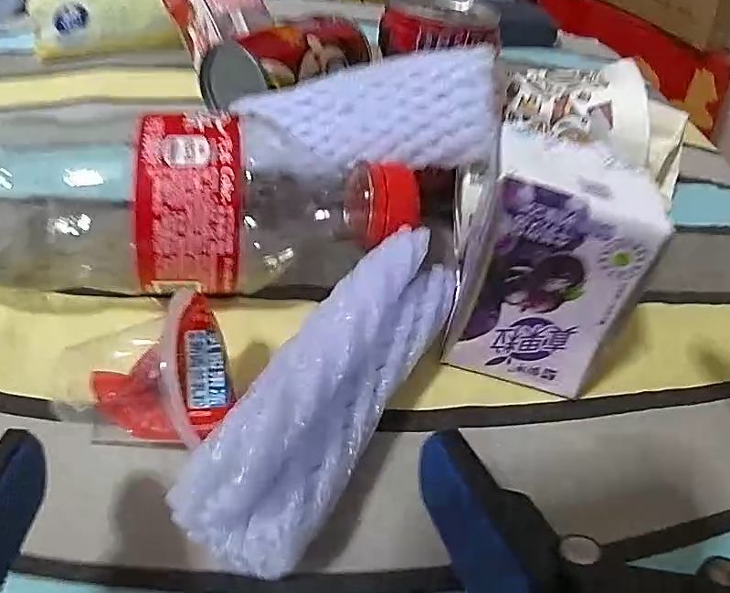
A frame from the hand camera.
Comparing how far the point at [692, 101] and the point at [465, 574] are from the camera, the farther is the point at [692, 101].
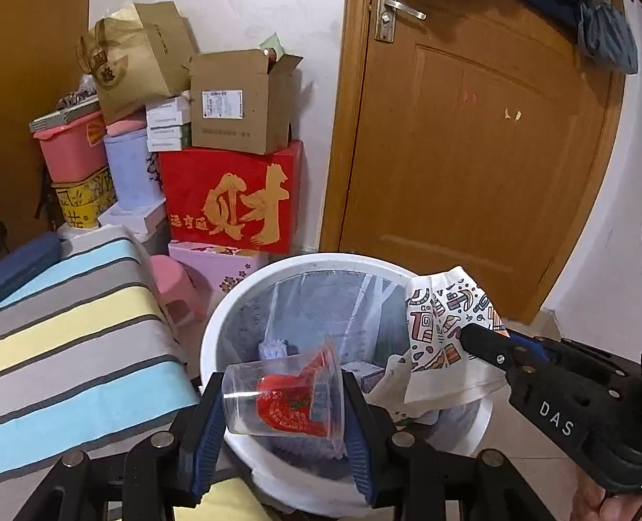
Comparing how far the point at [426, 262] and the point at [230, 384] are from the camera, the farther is the point at [426, 262].
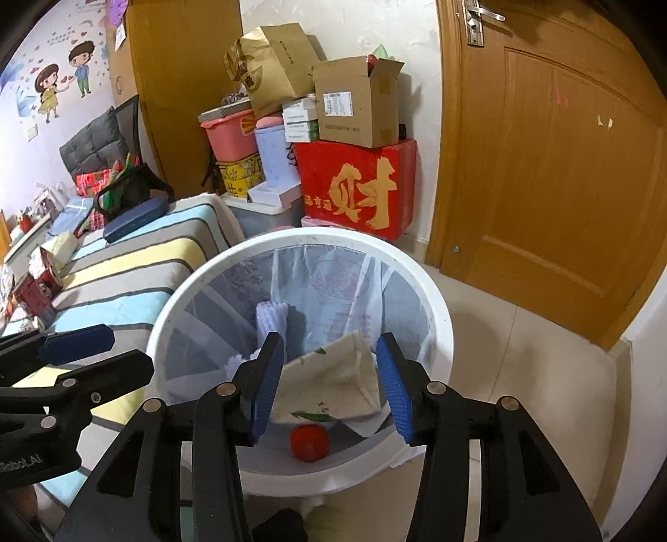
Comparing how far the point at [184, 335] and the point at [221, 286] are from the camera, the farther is the point at [221, 286].
